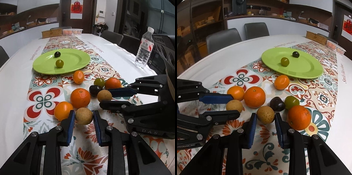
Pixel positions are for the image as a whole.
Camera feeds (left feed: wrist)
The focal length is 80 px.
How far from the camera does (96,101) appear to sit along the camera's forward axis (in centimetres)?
18.2

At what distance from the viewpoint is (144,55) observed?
0.303 m

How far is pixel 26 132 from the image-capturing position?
0.109m

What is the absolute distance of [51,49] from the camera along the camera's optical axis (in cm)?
43.2

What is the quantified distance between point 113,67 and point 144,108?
24.9cm

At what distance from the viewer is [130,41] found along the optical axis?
1835 millimetres

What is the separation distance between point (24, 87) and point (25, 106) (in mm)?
74

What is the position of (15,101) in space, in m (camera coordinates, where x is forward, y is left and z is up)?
(0.153, 0.187, -0.033)

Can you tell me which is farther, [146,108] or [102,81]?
[102,81]

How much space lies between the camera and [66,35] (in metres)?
0.856

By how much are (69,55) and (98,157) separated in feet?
1.188

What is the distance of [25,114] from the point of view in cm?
13.4

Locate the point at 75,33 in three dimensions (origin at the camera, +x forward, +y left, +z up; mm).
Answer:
(849, 137, 663)

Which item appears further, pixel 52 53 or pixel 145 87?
pixel 52 53

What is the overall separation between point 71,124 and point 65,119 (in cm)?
1.1

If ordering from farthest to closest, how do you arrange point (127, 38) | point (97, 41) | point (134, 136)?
point (127, 38)
point (97, 41)
point (134, 136)

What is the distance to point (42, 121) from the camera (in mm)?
132

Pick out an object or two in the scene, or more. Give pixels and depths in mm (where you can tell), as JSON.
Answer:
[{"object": "orange", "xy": [63, 111], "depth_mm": 129}, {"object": "dark fruit", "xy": [57, 54], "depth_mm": 314}, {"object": "water bottle", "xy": [144, 48]}, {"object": "green plate", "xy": [71, 63], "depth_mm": 289}, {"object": "white basket", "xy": [72, 32], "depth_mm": 820}, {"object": "wooden box", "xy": [52, 33], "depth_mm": 784}]
